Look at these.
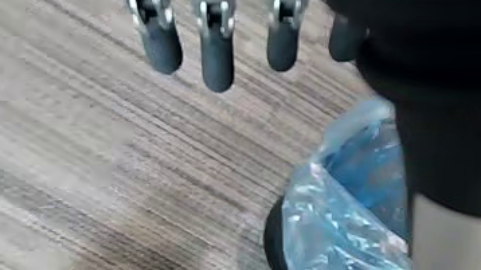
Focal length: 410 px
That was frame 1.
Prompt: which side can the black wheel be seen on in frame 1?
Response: left

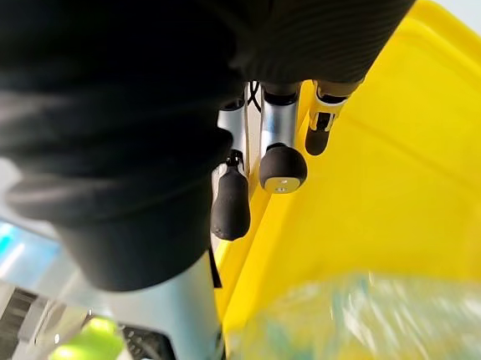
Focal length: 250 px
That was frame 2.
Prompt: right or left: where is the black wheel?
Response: right

